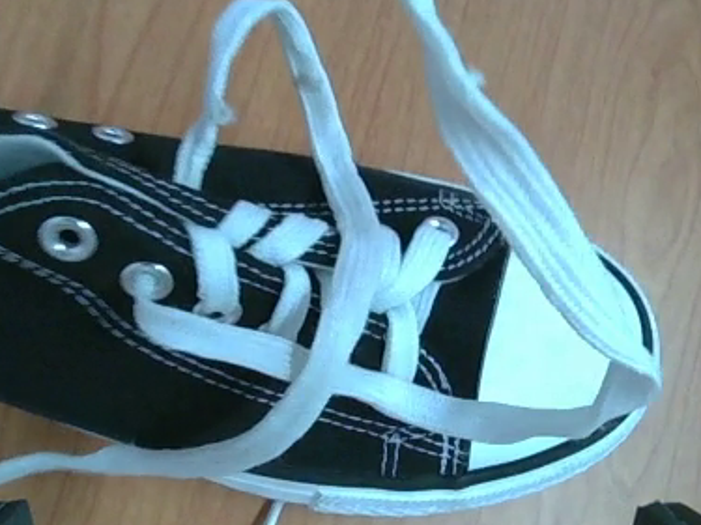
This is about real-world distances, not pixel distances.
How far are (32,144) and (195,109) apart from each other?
91mm

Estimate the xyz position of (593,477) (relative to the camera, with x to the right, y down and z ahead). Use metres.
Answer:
(0.074, 0.066, 0.224)

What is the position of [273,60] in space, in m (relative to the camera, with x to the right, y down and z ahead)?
(-0.024, -0.062, 0.226)

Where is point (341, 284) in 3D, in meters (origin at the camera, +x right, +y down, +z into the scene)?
(-0.002, 0.005, 0.157)

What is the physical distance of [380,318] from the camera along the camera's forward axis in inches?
6.65

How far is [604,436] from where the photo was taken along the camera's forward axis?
0.188 m

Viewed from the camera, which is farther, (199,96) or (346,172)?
(199,96)

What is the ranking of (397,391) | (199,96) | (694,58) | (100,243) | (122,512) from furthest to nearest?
(694,58), (199,96), (122,512), (397,391), (100,243)

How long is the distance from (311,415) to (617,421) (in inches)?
3.43

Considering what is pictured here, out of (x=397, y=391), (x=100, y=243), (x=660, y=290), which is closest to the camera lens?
(x=100, y=243)

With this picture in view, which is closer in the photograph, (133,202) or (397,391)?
(133,202)

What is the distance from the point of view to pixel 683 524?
0.086 metres

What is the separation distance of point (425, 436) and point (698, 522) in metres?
0.096

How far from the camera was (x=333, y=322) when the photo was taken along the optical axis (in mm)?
149

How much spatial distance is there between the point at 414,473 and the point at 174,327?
77mm

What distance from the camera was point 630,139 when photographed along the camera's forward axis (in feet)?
0.834

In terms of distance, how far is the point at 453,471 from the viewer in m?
0.182

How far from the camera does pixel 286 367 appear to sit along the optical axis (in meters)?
0.149

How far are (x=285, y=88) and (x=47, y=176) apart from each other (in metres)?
0.109

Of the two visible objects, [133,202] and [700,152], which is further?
[700,152]

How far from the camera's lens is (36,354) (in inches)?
5.96

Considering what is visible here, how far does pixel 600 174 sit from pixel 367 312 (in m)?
0.128

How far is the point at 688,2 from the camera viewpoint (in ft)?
0.898
